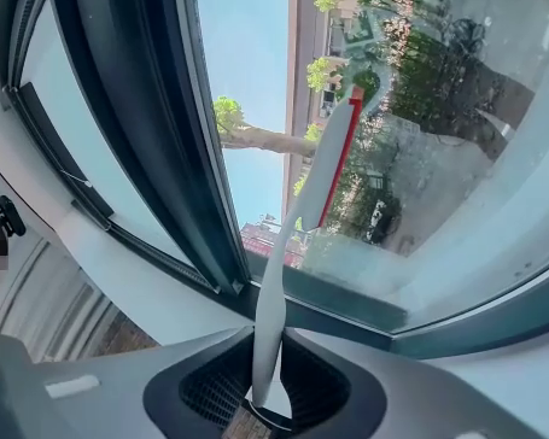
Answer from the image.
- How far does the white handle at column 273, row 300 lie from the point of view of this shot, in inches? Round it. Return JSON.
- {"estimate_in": 4}
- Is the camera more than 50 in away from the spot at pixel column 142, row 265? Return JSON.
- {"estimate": false}
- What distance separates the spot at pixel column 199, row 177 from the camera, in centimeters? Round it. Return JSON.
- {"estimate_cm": 29}
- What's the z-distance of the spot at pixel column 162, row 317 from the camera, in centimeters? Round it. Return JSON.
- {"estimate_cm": 58}
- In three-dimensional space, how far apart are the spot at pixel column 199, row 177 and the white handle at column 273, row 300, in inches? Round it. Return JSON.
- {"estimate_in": 10}
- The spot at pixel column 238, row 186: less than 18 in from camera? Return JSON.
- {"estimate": true}
